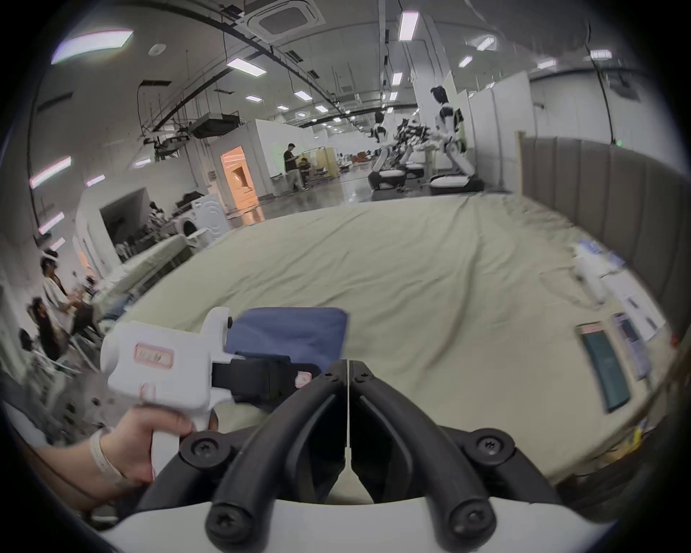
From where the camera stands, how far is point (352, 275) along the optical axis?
1.535 feet

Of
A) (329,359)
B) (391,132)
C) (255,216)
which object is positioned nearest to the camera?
(329,359)

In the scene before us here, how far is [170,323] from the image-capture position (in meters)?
0.455

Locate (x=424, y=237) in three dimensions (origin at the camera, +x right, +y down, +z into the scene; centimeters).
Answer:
(23.3, -11.6, 56.6)

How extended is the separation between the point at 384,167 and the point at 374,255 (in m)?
4.018

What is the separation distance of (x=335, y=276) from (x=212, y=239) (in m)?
2.600

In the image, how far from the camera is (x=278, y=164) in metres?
6.963

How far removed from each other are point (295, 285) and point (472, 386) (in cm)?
41.1

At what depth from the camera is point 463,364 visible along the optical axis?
0.747 ft

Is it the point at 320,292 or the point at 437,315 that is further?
the point at 320,292

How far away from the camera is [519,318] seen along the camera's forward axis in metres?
0.254

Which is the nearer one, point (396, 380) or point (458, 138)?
point (396, 380)

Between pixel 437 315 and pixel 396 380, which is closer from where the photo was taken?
pixel 396 380

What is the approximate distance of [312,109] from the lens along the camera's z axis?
6.294 meters

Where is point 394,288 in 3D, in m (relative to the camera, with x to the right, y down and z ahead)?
(0.096, 0.023, 0.397)

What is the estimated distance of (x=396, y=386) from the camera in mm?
230

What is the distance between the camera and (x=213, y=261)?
82.9 centimetres

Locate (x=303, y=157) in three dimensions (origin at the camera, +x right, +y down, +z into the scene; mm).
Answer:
(-1578, -4498, 6794)

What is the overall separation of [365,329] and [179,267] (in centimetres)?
121.4

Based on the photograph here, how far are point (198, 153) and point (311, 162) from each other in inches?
178.26

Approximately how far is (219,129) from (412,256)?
8209mm

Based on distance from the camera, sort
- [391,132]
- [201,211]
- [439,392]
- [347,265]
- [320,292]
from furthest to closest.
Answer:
[391,132], [201,211], [347,265], [320,292], [439,392]

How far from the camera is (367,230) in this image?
697 millimetres
